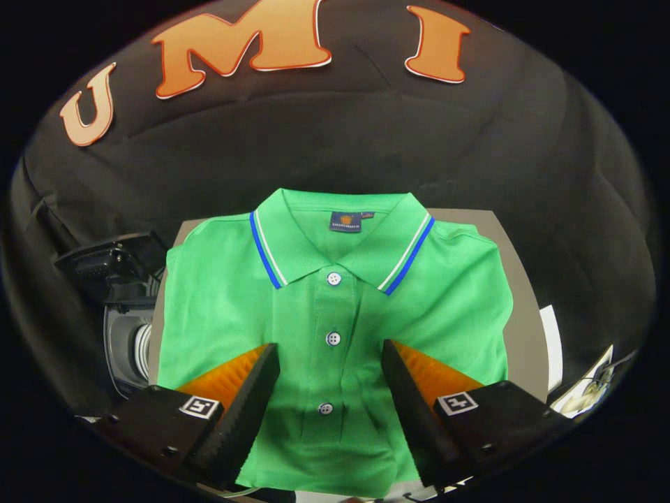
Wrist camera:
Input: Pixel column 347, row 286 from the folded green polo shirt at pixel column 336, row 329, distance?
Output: It comes to 0.034 m.
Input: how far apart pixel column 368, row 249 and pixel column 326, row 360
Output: I'd say 0.095 m.
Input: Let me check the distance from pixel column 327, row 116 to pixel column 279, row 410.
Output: My estimate is 0.556 m.
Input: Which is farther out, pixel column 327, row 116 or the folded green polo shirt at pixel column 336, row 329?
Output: Pixel column 327, row 116 is further away.
